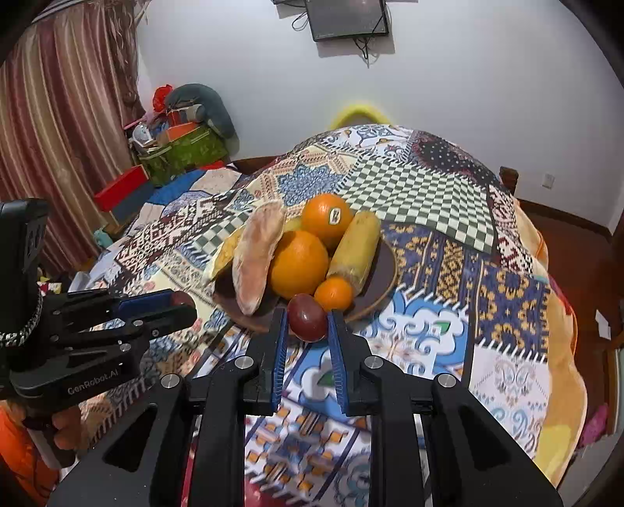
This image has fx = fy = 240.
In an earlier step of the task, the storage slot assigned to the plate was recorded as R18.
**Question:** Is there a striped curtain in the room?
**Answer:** Yes, a striped curtain hangs on the left side of the room.

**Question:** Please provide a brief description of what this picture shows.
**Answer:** Black robotic grippers are positioned around a table covered with a patterned cloth, on which a brown plate holds assorted fruit and similar items, in a room with pale walls and a striped curtain.

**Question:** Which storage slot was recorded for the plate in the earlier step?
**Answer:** Slot R18.

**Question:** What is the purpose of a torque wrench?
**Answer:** A torque wrench is used to tighten a fastener to a specified torque.

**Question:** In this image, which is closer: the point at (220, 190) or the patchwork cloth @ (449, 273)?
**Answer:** the patchwork cloth @ (449, 273)

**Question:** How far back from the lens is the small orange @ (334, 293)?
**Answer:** 190mm

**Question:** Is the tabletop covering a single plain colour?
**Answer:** No, it is multicoloured and patterned.

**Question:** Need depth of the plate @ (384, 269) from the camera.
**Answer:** 227mm

